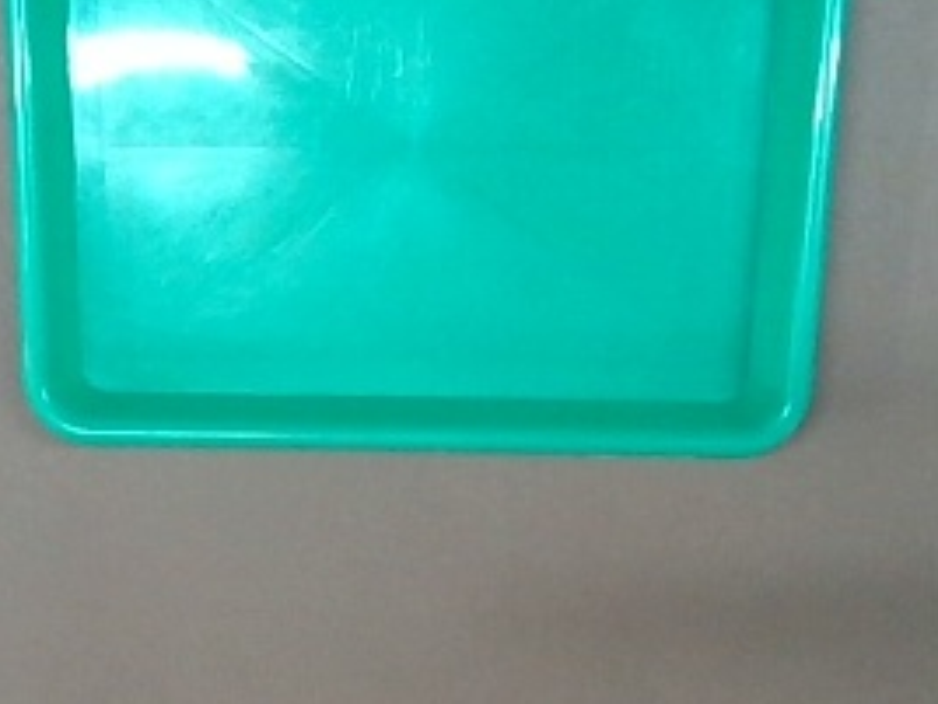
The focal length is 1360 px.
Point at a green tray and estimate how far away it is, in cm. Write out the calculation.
Location: (432, 422)
Opposite edges: (12, 133), (834, 133)
Size in pixels = 834 − 12 = 822 px
Actual size ≈ 33.8 cm
Depth = focal length × actual size / size in pixels = 1360 × 33.8 / 822 = 55.9 cm
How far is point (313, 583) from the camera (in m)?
0.63
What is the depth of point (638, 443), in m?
0.58
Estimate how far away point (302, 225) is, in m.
0.59
